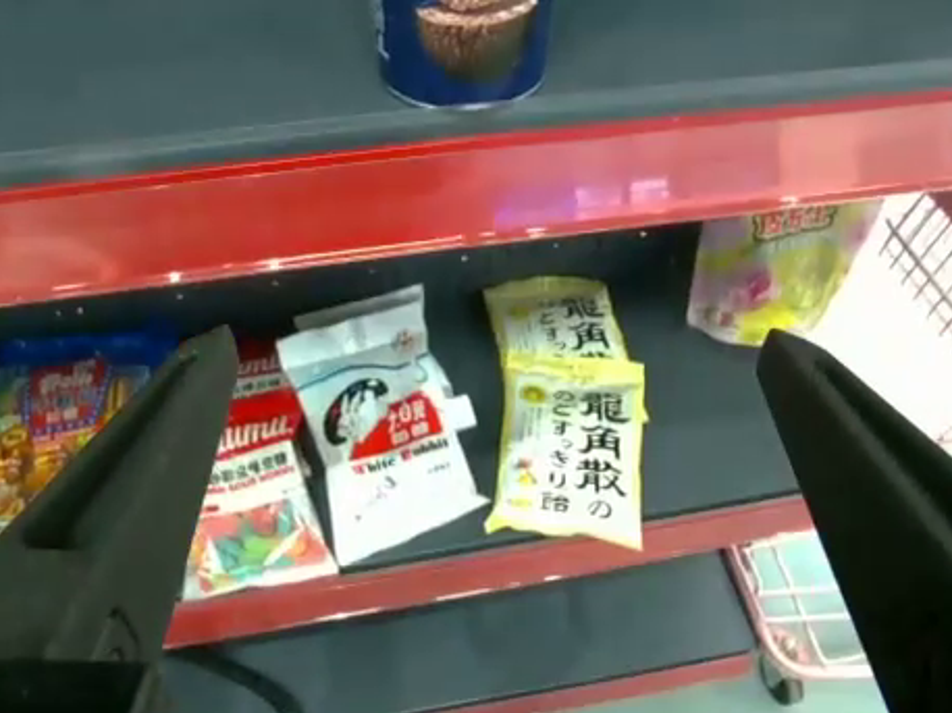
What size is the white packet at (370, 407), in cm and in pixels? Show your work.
Real span ≈ 20.4 cm
Edges: (343, 323), (413, 536)
Span in the image = √((413 - 343)² + (536 - 323)²) = 224 px
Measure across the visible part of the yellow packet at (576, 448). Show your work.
Real span ≈ 12.3 cm
Edges: (502, 439), (638, 456)
Span in the image = √((638 - 502)² + (456 - 439)²) = 137 px
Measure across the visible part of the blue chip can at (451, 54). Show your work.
Real span ≈ 5.9 cm
Edges: (379, 54), (545, 54)
Span in the image = 545 - 379 = 166 px
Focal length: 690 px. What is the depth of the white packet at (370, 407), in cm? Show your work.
Distance = focal length · real span / span in the image = 690 · 20.4 / 224 = 62.8 cm
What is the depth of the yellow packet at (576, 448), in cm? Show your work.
Distance = focal length · real span / span in the image = 690 · 12.3 / 137 = 61.9 cm
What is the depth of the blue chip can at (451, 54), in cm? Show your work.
Distance = focal length · real span / span in the image = 690 · 5.9 / 166 = 24.5 cm
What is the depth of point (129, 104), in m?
0.255
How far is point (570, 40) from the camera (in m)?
0.280
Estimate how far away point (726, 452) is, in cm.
65.5
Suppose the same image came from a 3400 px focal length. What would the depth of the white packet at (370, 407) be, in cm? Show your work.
Distance = focal length · real span / span in the image = 3400 · 20.4 / 224 = 309.6 cm
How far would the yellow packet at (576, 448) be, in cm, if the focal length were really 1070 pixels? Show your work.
Distance = focal length · real span / span in the image = 1070 · 12.3 / 137 = 96.1 cm
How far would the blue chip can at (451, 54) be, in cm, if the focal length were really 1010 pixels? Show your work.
Distance = focal length · real span / span in the image = 1010 · 5.9 / 166 = 35.9 cm
